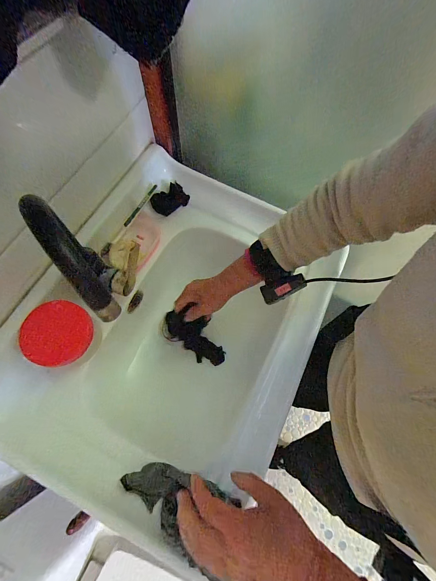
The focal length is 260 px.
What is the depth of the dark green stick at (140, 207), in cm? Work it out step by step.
Endpoints: (157, 184), (124, 227)
Physical size: about 11.0 cm
Size in pixels = sqrt((157 - 124)^2 + (227 - 184)^2) = 54 px
Distance from the camera = focal length * physical size / size in pixels = 260 * 11.0 / 54 = 53.0 cm
